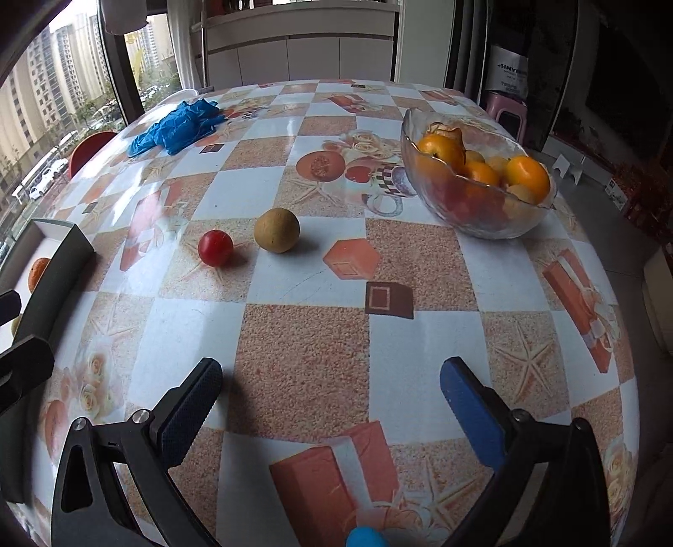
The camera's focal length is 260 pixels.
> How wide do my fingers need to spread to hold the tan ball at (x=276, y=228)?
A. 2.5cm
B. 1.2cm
A. 2.5cm
